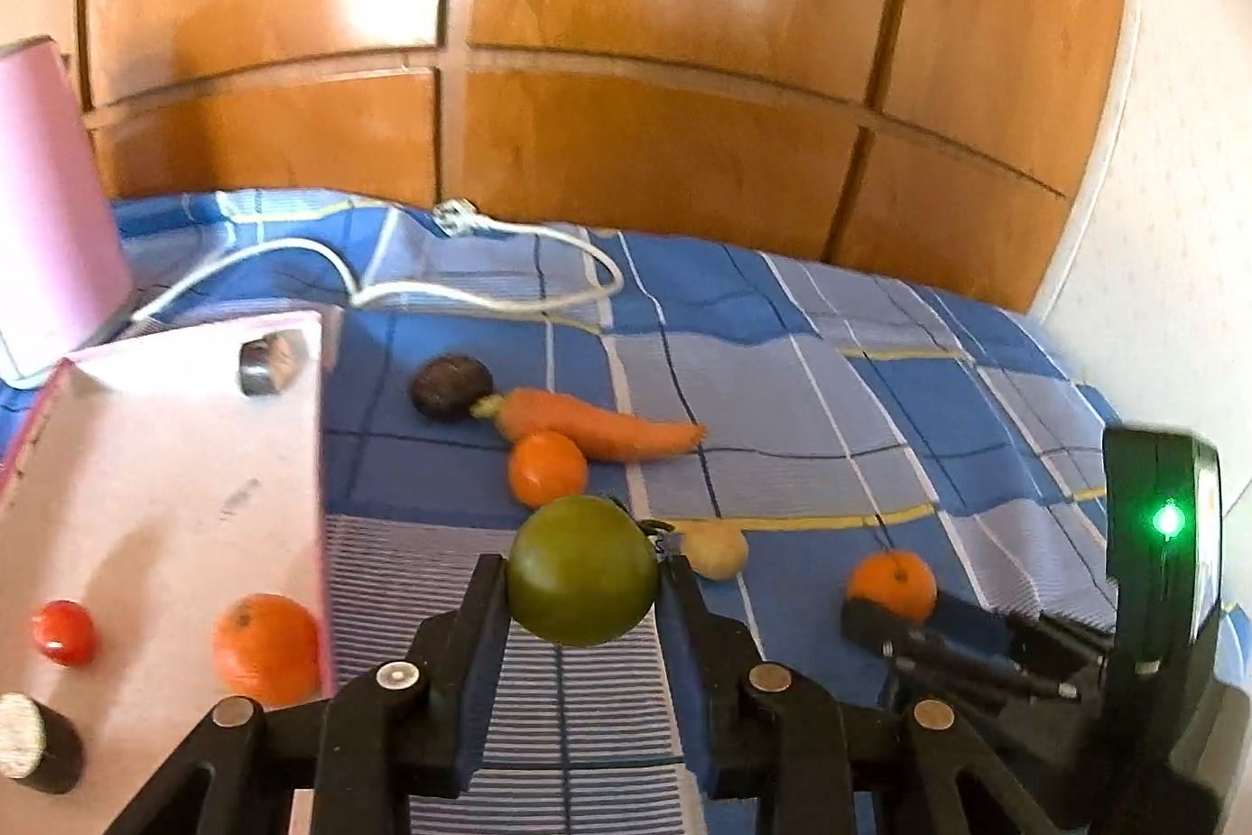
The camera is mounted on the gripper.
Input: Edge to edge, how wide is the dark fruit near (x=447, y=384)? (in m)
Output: 0.040
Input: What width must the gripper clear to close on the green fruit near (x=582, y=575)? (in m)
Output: 0.032
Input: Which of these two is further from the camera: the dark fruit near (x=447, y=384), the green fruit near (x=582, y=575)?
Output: dark fruit
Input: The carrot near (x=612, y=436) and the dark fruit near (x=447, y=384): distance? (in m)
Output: 0.088
